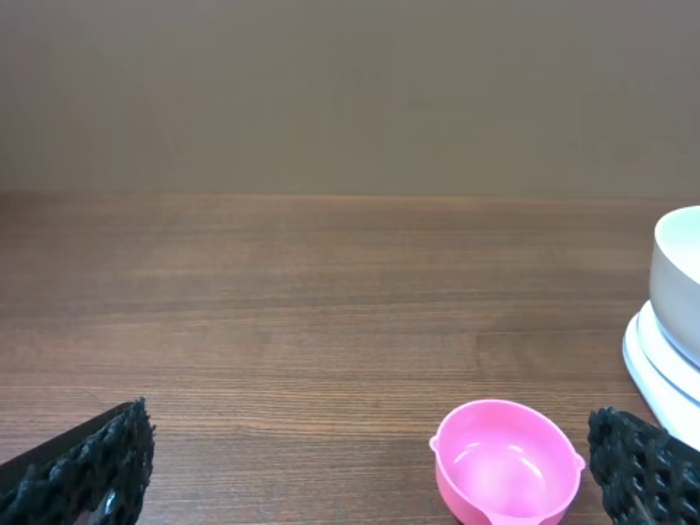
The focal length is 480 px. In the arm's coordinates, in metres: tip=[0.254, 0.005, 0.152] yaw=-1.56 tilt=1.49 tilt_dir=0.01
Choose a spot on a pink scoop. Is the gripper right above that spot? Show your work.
Pink scoop: at (509, 461)
Where the gripper would land: below the image
Error right in the image ≈ 0.073 m
Error up in the image ≈ 0.108 m
Image right, in the arm's axes = (cos(yaw), sin(yaw)) = (cos(-1.56), sin(-1.56)) = (0.011, -1.000)
Image up, in the arm's axes = (-sin(yaw), cos(yaw)) = (1.000, 0.011)
Move = error right × image right + error up × image up = 0.073 × (0.011, -1.000) + 0.108 × (1.000, 0.011) = (0.109, -0.072) m
Target = tip + move = (0.254, 0.005) + (0.109, -0.072) = (0.363, -0.067) m
Length of the move = √(0.109² + (-0.072)²) = 0.131 m
Lined up (within 0.02 m)? 0.131 ≥ 0.02, so no
